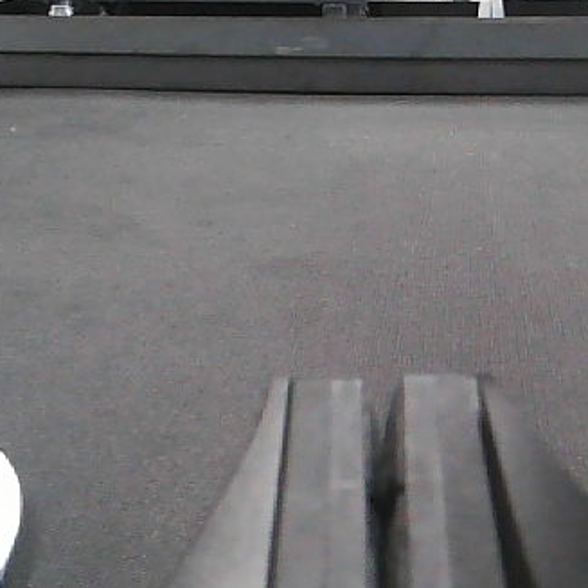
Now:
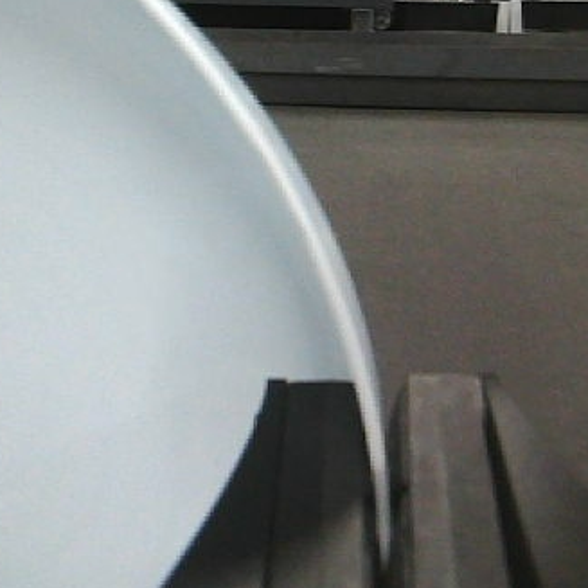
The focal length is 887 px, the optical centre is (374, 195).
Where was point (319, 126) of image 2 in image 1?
[279, 112]
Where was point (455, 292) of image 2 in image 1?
[438, 285]
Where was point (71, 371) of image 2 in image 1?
out of view
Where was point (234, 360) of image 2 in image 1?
out of view
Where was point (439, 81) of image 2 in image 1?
[417, 64]
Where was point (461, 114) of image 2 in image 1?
[441, 100]
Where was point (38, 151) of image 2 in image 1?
out of view
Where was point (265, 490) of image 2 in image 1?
on the gripper
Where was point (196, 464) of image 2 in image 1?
out of view
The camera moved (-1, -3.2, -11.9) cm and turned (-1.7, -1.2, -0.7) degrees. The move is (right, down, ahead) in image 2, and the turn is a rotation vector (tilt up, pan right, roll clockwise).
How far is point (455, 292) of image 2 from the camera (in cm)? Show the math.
Match in image 1: (438, 285)
Lens distortion: small
Corrected for the turn = (438, 285) rotated by (1.7, 1.2, 0.7) degrees = (456, 260)
Parallax in y = 260 - 292 = -32 px
Pixels from centre = 260 - 195 = 65 px
Depth = (focal length * move down - pixels from centre * move ahead) / parallax = (887 * (-3.2) - 65 * (-11.9)) / (-32) = (-2838.4 - (-773.5)) / (-32) = -2064.9 / (-32) = 64.5 cm
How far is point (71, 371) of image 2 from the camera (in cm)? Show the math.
Match in image 1: out of view, so can't triangulate
Estimated depth ≈ 14.3 cm
